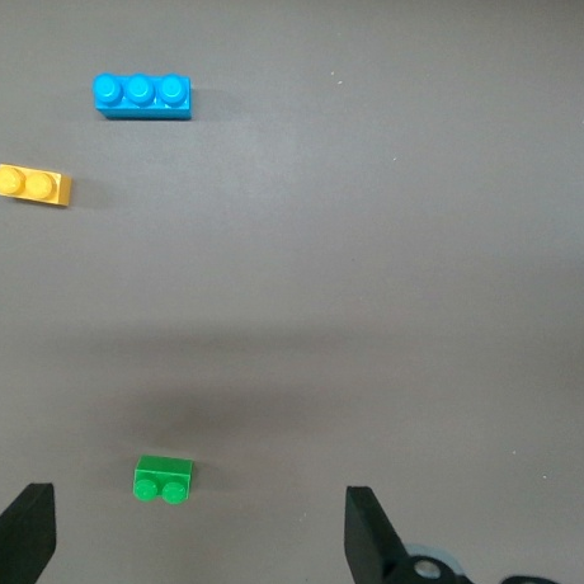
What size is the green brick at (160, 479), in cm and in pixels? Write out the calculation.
True size ≈ 6.5 cm
Endpoints: (133, 476), (190, 483)
Size in pixels = √((190 − 133)² + (483 − 476)²) = 57 px
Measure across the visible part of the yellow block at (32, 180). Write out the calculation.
True size ≈ 3.3 cm
Endpoints: (29, 201), (35, 169)
Size in pixels = √((35 − 29)² + (201 − 169)²) = 33 px
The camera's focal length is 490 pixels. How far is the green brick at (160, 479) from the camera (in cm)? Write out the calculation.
Depth = focal length × true size ÷ size in pixels = 490 × 6.5 ÷ 57 = 55.9 cm
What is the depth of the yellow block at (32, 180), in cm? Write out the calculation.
Depth = focal length × true size ÷ size in pixels = 490 × 3.3 ÷ 33 = 49.0 cm
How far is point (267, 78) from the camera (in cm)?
52.0
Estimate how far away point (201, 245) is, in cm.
54.9
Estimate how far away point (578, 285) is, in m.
0.564
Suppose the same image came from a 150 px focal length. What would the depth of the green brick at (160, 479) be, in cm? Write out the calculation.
Depth = focal length × true size ÷ size in pixels = 150 × 6.5 ÷ 57 = 17.1 cm
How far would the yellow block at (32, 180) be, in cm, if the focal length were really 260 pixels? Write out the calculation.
Depth = focal length × true size ÷ size in pixels = 260 × 3.3 ÷ 33 = 26.0 cm
